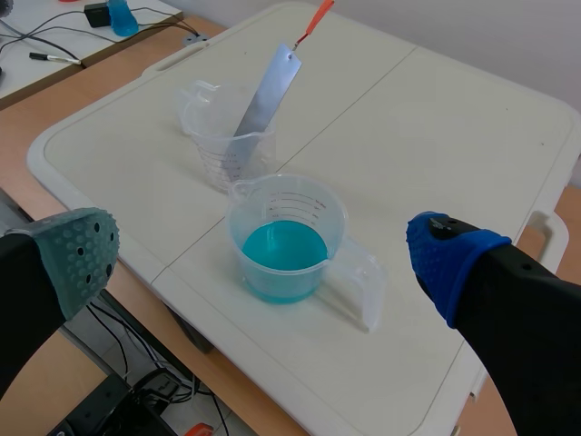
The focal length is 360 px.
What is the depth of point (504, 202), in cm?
40.3
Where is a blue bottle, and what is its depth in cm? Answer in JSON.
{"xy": [123, 23], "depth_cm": 96.3}
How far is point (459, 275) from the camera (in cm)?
8.9
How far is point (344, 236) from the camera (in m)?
0.271
